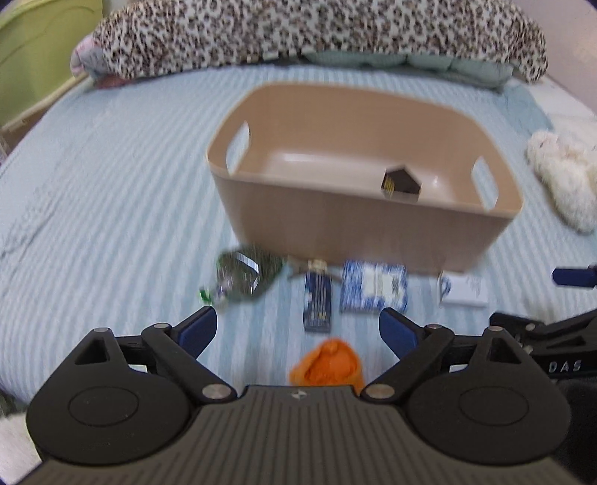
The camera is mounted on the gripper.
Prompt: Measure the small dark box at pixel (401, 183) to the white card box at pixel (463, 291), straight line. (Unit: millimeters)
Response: 150 millimeters

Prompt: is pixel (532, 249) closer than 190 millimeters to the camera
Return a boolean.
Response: false

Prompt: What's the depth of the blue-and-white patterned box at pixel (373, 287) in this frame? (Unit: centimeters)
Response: 24.5 centimeters

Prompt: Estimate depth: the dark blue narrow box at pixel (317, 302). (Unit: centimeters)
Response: 23.3 centimeters

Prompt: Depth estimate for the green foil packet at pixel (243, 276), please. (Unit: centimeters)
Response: 24.7 centimeters

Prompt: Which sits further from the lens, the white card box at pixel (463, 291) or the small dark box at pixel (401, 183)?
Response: the small dark box

